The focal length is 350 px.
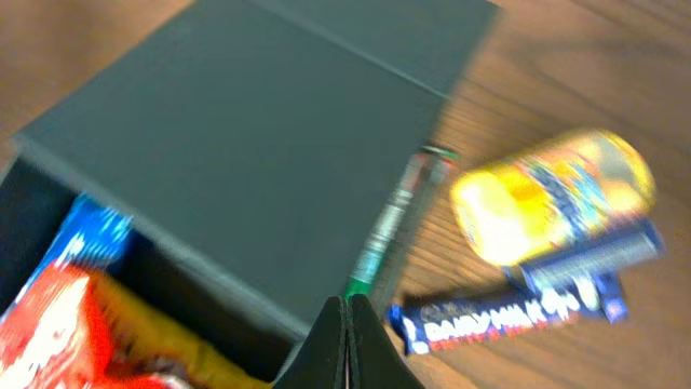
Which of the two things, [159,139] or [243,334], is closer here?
[159,139]

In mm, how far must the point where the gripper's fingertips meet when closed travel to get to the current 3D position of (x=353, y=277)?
95

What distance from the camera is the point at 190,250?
0.18 meters

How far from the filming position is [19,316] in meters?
0.22

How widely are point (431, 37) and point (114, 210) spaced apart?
234mm

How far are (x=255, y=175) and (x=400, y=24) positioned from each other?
0.16 meters

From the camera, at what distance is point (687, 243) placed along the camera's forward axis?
23.0 centimetres

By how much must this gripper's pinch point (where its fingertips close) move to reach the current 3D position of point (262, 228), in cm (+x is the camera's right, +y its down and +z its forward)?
(-4.2, -1.6, 9.1)

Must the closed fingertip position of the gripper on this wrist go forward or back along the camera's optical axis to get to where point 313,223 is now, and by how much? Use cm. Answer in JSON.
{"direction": "forward", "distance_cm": 9.8}

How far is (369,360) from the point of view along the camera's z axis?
0.06 metres

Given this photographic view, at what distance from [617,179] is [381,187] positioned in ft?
0.41

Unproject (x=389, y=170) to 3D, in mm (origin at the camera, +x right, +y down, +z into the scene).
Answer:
(29, -14, 216)

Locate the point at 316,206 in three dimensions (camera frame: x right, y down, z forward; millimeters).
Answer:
(-14, 8, 197)

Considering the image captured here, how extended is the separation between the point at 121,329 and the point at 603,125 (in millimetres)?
347

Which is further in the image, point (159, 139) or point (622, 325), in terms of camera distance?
point (622, 325)

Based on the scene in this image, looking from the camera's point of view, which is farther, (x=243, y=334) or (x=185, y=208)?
(x=243, y=334)

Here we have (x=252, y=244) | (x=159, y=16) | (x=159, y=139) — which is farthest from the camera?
(x=159, y=16)

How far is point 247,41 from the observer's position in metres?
0.25

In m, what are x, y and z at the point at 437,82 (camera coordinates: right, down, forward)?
(0.069, -0.079, 0.251)

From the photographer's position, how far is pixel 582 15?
0.24 meters

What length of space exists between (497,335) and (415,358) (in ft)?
0.19

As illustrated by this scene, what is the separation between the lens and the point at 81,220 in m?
0.23

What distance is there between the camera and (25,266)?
0.755 ft

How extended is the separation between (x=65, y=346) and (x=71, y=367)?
0.01 meters

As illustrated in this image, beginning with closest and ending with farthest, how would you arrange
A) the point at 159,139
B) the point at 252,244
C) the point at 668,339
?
the point at 252,244, the point at 159,139, the point at 668,339

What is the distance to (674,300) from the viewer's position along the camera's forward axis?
22.9 centimetres

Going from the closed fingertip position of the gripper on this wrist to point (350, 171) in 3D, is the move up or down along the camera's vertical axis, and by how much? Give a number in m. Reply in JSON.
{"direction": "up", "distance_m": 0.048}
